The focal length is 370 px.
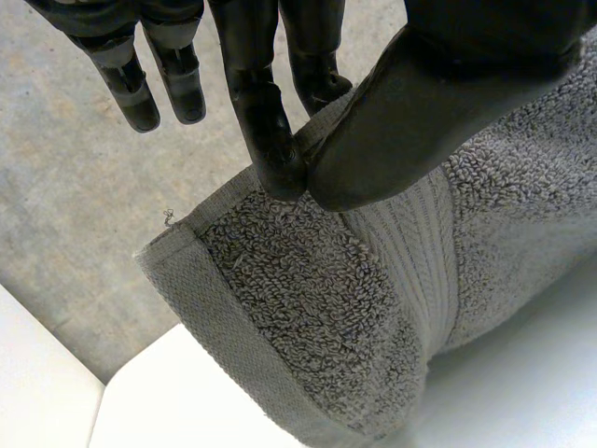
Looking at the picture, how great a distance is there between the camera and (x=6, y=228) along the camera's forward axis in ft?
2.028

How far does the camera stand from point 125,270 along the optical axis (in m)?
0.692

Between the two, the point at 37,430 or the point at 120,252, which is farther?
the point at 120,252

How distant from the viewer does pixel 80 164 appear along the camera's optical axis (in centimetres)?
64.3

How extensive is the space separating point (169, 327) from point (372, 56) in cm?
72.2

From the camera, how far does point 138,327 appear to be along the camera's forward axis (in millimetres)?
715

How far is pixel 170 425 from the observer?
0.486m

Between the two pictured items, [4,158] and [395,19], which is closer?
[4,158]

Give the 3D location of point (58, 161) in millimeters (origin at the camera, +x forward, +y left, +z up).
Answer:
(630, 419, 115)

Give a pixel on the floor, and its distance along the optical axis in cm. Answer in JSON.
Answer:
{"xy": [76, 204], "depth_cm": 64.9}

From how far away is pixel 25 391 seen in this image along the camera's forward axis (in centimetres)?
50.8

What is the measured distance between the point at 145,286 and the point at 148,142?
0.901 ft

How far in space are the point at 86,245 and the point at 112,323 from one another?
0.515ft

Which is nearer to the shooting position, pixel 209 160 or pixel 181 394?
pixel 181 394

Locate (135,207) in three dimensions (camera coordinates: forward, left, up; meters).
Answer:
(0.683, 0.306, 0.036)

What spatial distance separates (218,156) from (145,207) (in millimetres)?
170

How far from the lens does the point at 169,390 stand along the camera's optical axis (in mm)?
558

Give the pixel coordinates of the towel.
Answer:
[317, 308]

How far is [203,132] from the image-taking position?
70.7cm
